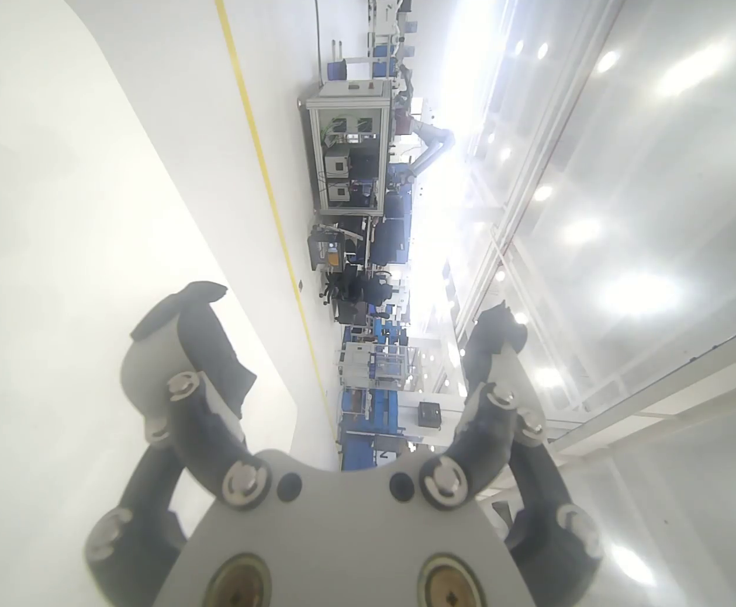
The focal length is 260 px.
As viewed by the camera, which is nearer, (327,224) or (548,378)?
(327,224)

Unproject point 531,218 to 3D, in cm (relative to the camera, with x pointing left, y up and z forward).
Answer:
(-464.7, 244.3, 777.5)

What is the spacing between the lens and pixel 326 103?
257.7cm

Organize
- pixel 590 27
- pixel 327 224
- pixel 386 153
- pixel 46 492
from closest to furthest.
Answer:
pixel 46 492 → pixel 386 153 → pixel 327 224 → pixel 590 27

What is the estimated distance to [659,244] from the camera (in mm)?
4559

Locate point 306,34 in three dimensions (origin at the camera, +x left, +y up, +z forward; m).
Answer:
(0.673, 2.873, 2.729)

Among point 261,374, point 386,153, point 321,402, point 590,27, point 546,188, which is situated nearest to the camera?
point 261,374

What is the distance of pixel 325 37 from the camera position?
3454 millimetres

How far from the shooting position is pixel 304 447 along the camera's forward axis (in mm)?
3696

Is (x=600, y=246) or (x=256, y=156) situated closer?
(x=256, y=156)

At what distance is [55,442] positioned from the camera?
20.6 centimetres

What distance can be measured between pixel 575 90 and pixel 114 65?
838.2cm

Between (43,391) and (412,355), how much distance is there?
7775 mm

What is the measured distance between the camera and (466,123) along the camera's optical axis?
8.544 m

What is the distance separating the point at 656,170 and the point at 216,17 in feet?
21.080

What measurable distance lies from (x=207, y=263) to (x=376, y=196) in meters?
3.387

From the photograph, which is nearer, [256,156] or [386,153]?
[256,156]

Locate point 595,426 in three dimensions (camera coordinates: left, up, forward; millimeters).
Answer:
(-4235, -2298, 5185)

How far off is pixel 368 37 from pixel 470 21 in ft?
9.018

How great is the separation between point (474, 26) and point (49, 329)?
10623 mm

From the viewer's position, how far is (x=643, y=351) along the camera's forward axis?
4.778 metres

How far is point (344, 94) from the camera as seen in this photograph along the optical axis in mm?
2592

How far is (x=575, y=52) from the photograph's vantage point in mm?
5803
